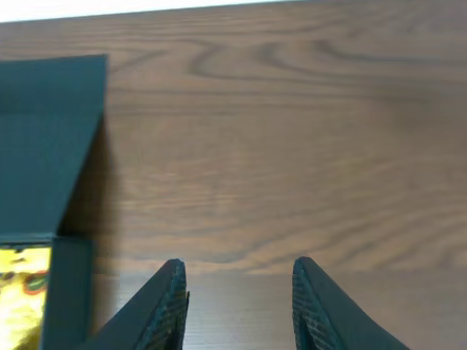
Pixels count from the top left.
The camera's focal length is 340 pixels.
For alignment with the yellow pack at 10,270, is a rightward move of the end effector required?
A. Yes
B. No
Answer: B
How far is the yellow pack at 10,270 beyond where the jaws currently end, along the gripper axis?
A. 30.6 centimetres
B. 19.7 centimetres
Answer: B
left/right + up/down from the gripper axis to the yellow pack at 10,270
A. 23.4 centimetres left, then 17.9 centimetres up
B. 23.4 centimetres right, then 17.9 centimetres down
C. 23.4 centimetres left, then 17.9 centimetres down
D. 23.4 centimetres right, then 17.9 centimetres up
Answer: C
